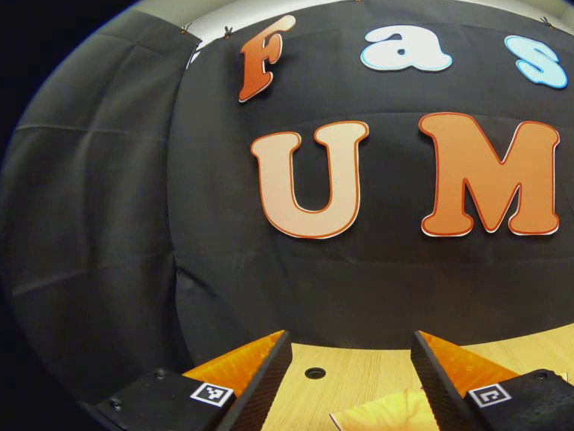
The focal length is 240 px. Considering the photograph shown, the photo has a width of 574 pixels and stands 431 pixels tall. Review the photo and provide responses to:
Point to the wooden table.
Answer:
[547,354]

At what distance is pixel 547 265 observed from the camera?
28.2 cm

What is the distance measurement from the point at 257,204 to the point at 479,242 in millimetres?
596

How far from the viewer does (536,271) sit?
0.987 ft

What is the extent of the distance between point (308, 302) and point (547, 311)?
69.0 cm

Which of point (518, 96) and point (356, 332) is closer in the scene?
point (518, 96)

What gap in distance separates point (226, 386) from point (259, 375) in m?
0.018

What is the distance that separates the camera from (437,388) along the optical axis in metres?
0.064

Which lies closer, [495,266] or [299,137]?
[495,266]

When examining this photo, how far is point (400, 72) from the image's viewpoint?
43.9 centimetres

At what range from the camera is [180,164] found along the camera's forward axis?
70.7 centimetres

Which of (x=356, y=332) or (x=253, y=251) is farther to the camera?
(x=253, y=251)

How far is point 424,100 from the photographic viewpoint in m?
0.418

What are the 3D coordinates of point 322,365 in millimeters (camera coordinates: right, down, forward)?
(72, 490, 567)

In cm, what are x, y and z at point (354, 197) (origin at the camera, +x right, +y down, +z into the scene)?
(15.5, -5.0, 54.2)

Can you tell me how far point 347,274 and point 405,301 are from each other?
0.556 feet

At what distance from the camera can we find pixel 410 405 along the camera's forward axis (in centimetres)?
31.5

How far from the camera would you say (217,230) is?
70.8cm
